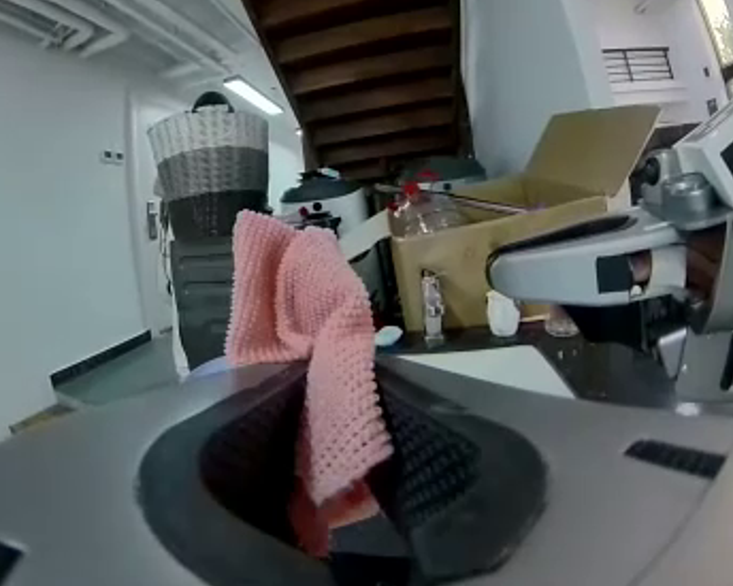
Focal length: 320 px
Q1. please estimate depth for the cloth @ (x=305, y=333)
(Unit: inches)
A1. 4.6 inches

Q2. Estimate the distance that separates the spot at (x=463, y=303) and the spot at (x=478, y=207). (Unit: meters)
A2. 0.428 meters

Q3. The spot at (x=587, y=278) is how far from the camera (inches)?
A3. 6.0 inches

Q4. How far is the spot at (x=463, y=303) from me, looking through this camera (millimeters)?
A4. 813 millimeters

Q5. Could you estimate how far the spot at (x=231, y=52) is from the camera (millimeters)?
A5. 2074 millimeters

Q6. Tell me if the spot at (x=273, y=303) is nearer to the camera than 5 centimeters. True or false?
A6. False

